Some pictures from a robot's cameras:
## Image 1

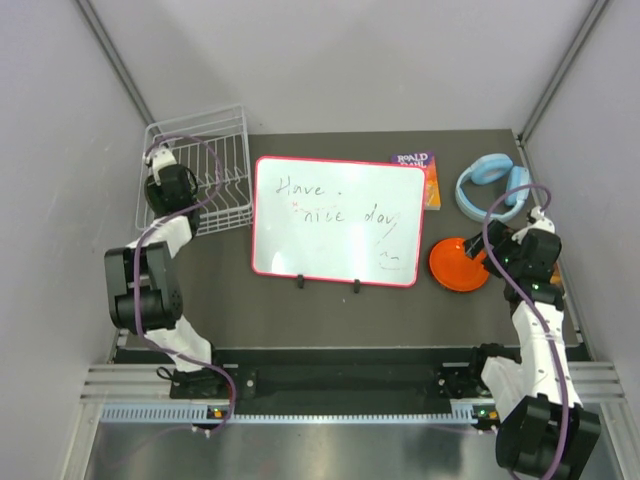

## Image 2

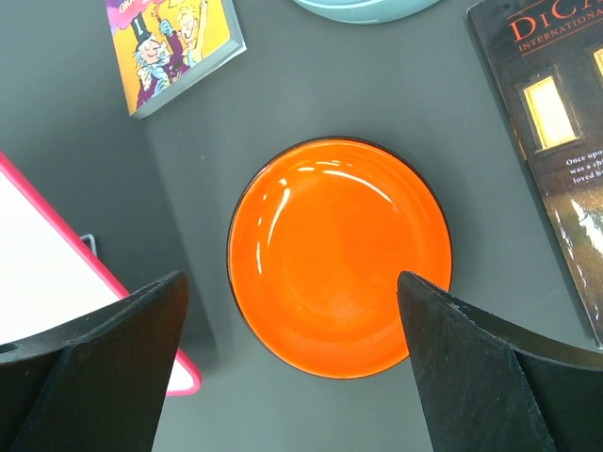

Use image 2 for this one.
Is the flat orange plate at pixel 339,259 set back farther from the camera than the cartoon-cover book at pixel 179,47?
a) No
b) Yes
a)
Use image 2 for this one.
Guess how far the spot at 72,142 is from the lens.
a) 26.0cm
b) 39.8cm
b)
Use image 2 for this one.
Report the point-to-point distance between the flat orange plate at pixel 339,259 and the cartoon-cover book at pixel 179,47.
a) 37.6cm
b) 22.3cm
b)
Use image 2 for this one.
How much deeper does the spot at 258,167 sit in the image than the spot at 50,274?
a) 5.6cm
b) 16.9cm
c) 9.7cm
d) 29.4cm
a)
